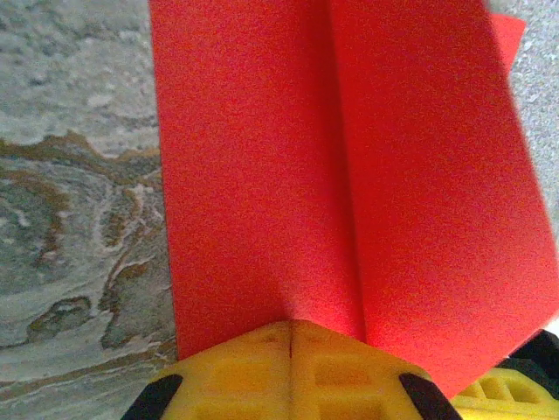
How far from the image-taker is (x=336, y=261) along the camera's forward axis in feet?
0.278

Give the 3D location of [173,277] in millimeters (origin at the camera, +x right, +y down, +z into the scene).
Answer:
(-21, 13, 65)

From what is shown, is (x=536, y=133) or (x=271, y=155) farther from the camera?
(x=536, y=133)

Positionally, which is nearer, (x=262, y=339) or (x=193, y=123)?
(x=193, y=123)

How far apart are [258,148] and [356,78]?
2.5cm

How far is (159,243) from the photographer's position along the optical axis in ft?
0.202

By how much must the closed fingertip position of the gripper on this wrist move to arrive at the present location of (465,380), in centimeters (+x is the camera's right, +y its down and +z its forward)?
(5.3, 1.6, 0.9)

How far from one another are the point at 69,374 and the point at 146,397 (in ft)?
0.056

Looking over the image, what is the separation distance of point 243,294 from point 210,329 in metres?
0.010

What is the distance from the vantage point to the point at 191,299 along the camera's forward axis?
0.066 m

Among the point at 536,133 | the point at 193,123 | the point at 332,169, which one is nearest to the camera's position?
the point at 193,123

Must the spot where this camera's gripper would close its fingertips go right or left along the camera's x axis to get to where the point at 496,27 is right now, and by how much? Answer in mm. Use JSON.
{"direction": "right", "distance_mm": 55}

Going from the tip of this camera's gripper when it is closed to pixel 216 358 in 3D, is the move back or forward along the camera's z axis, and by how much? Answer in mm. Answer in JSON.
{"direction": "back", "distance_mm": 23}

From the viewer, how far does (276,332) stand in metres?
0.082

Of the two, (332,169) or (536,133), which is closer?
(332,169)

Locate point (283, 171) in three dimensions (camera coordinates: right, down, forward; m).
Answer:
(0.000, -0.007, 0.066)

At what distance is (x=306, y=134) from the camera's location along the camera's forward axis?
67 mm

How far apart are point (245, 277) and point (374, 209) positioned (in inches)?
1.39

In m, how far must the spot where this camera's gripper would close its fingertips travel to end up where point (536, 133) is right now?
0.121

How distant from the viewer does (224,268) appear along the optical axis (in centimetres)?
6.7

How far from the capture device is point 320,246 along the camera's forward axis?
0.260 ft

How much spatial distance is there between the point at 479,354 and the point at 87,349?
9.9cm

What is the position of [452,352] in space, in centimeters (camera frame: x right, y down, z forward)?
(4.8, 4.1, 9.8)

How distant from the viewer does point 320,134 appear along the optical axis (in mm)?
69

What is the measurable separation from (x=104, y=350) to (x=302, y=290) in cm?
4.2

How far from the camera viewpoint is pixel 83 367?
0.208 ft

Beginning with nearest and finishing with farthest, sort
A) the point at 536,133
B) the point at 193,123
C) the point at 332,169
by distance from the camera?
the point at 193,123 < the point at 332,169 < the point at 536,133
